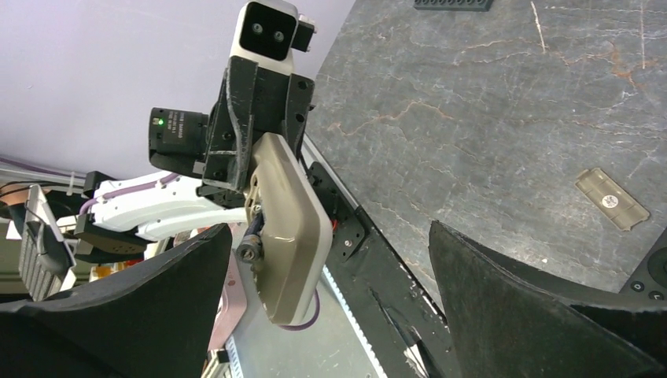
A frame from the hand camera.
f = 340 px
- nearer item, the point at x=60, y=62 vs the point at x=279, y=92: The point at x=279, y=92
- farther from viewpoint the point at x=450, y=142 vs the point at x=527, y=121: The point at x=450, y=142
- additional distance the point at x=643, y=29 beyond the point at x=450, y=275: 7.0 in
